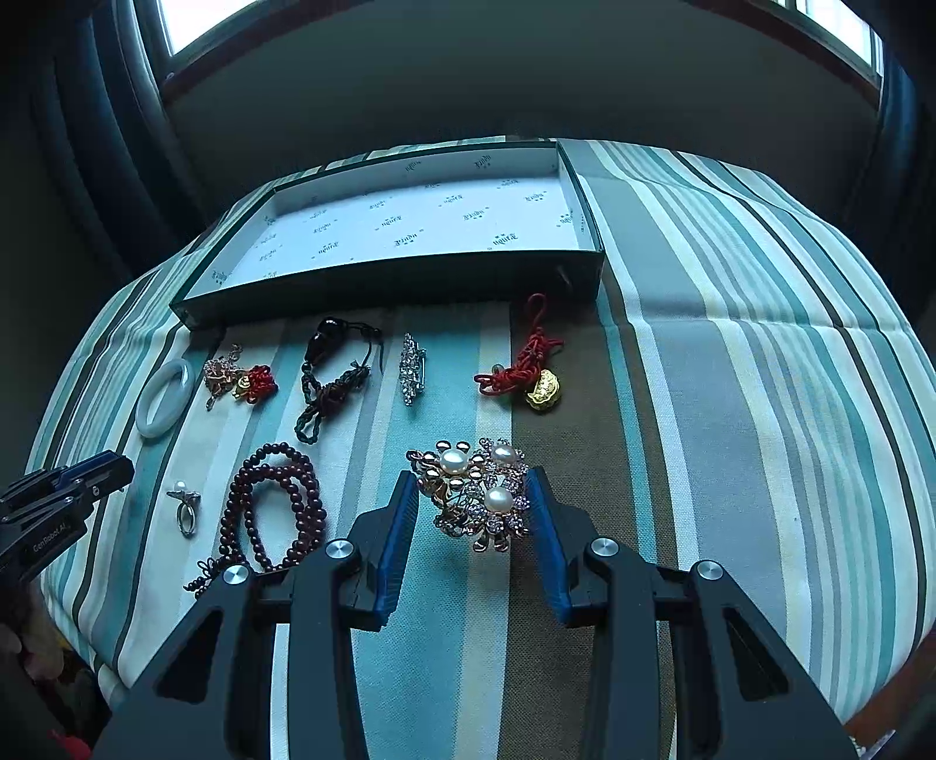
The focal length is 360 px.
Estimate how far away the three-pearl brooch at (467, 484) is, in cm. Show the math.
True size ≈ 3.3 cm
Opposite edges: (465, 441), (470, 535)
Size in pixels = √((470 − 465)² + (535 − 441)²) = 94 px
Depth = focal length × true size / size in pixels = 360 × 3.3 / 94 = 12.6 cm
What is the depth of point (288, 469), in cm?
14.7
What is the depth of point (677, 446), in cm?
14.0
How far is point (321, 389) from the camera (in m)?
0.169
